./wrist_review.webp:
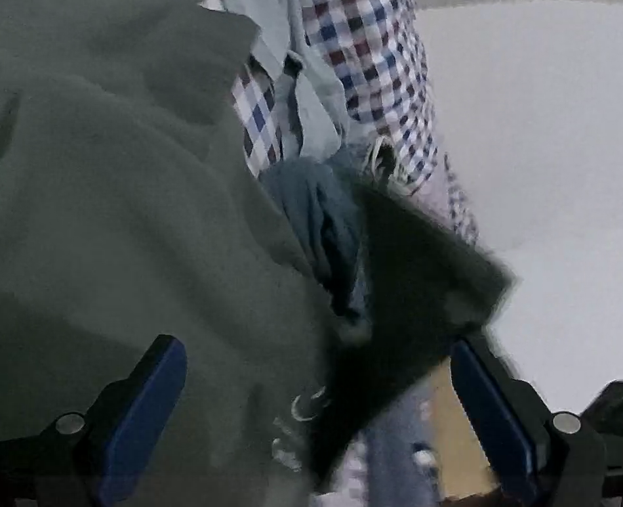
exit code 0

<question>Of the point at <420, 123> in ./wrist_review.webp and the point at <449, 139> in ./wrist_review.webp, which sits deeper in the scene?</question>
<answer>point at <449, 139> in ./wrist_review.webp</answer>
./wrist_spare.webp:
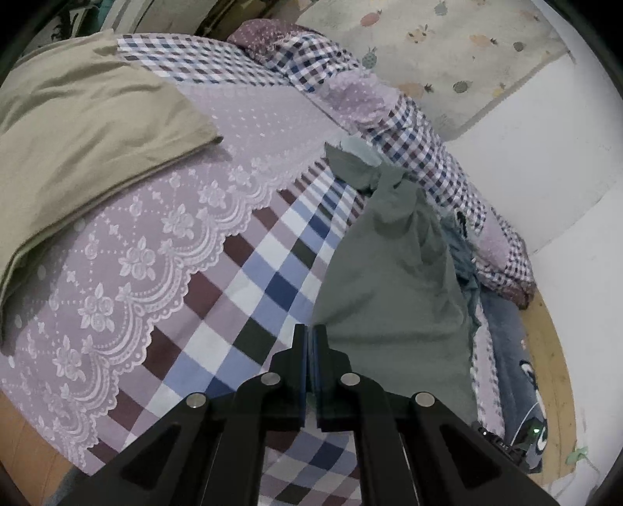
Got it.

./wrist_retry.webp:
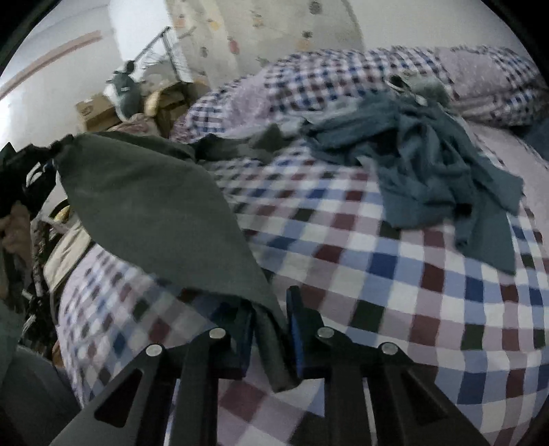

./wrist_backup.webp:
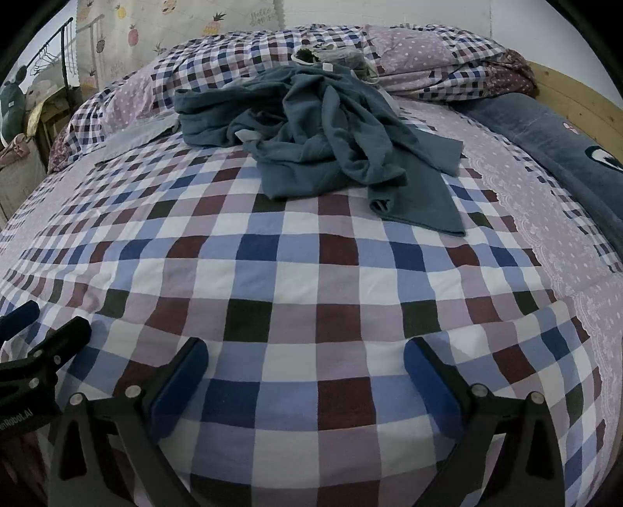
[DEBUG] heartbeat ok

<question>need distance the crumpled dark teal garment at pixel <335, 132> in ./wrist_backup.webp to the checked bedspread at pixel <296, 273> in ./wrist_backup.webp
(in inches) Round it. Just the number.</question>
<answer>5</answer>
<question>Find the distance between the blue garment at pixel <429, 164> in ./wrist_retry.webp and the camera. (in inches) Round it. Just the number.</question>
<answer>7</answer>
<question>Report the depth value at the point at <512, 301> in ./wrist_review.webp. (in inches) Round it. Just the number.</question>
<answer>58</answer>
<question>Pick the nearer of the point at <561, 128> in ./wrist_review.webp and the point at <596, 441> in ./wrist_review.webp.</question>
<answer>point at <596, 441> in ./wrist_review.webp</answer>
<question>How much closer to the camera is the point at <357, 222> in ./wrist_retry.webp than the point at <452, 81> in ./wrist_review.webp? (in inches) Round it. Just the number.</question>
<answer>35</answer>
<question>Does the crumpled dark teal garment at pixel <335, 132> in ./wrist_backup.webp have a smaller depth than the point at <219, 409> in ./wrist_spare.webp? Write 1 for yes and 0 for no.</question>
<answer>0</answer>
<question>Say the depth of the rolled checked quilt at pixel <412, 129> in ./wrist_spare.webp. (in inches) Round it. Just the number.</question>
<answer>27</answer>
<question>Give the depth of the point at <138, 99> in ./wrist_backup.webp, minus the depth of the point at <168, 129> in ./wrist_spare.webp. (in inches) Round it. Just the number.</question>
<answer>11</answer>
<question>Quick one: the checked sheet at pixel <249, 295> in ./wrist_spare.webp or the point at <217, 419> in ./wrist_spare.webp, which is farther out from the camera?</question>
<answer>checked sheet at pixel <249, 295> in ./wrist_spare.webp</answer>
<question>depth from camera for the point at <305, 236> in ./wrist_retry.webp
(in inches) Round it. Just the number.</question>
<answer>8</answer>
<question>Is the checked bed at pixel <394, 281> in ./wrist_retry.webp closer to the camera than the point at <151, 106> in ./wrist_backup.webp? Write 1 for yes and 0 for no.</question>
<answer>1</answer>
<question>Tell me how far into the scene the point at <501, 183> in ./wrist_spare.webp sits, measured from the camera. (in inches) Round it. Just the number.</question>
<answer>39</answer>
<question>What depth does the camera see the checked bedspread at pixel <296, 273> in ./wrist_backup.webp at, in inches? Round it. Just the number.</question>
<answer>5</answer>
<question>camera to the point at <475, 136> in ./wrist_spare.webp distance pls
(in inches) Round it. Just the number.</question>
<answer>36</answer>
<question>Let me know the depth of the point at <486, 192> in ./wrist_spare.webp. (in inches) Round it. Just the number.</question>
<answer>42</answer>
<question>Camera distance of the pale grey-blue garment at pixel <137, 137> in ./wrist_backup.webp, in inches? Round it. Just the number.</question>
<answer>14</answer>
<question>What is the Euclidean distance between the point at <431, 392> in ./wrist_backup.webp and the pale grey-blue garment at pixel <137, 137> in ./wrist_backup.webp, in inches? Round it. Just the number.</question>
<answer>24</answer>
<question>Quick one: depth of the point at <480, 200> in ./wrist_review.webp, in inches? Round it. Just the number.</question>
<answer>56</answer>
